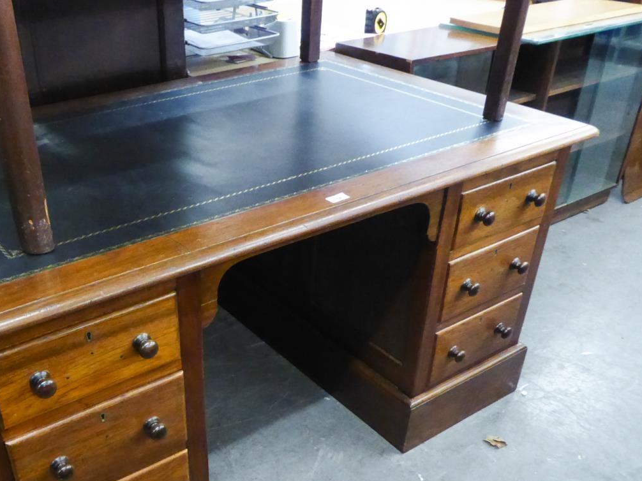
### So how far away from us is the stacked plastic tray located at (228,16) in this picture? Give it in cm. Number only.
237.4

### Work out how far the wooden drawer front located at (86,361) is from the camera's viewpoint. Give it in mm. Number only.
1468

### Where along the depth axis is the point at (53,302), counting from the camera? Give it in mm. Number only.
1360

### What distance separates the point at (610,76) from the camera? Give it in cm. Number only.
304.4

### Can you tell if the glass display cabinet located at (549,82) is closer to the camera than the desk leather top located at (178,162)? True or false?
false

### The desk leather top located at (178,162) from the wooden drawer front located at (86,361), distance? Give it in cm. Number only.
49.3

